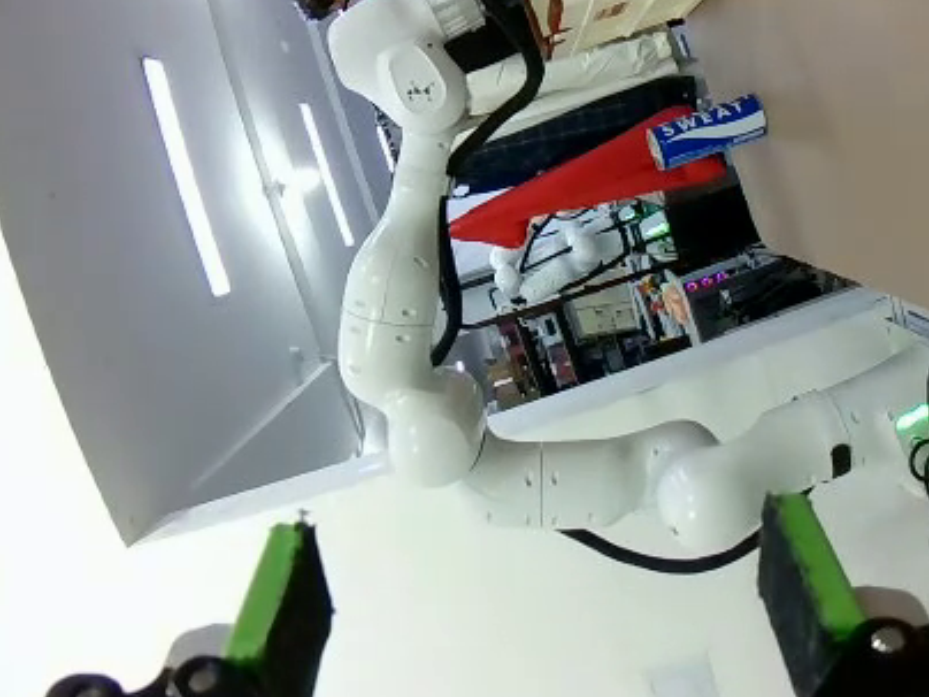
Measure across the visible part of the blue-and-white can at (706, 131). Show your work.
Physical size: about 13.7 cm
Edges: (652, 150), (763, 113)
Apparent size = sqrt((763 - 652)^2 + (150 - 113)^2) = 117 px
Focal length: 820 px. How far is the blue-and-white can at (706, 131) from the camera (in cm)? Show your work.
Distance from the camera = focal length * physical size / apparent size = 820 * 13.7 / 117 = 96.0 cm
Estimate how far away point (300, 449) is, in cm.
377.7
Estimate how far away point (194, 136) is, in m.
3.671
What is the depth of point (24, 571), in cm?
207.3
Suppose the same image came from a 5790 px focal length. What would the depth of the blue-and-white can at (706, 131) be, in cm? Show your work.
Distance from the camera = focal length * physical size / apparent size = 5790 * 13.7 / 117 = 678.0 cm
